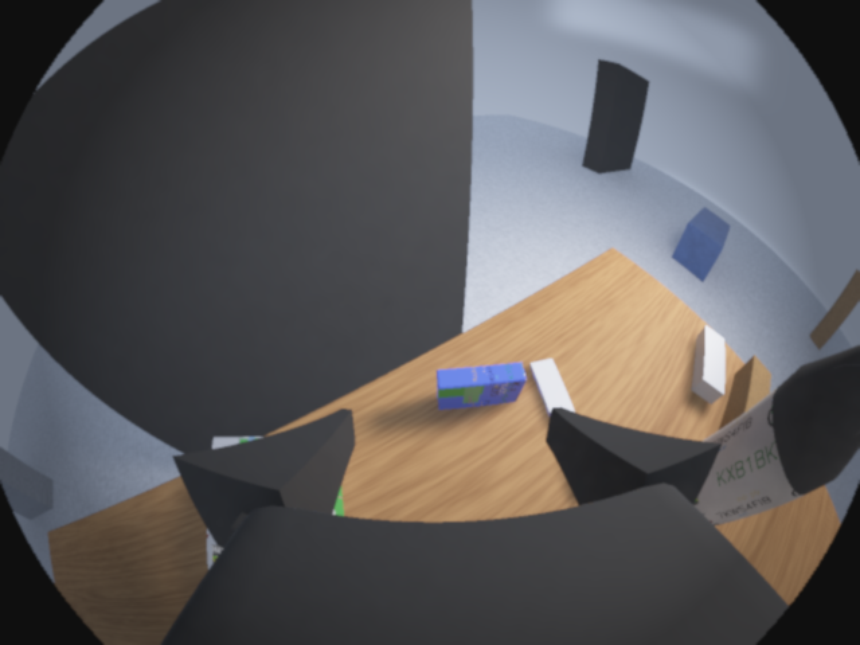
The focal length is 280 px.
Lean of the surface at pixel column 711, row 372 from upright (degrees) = 89 deg
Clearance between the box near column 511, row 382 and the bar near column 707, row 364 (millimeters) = 170 mm
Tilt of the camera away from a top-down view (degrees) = 41 deg
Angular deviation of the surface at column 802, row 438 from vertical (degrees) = 1 deg
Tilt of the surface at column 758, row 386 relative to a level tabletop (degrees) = 1 deg
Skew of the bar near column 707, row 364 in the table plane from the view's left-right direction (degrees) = 49 deg
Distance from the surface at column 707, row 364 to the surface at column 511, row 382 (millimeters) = 195 mm
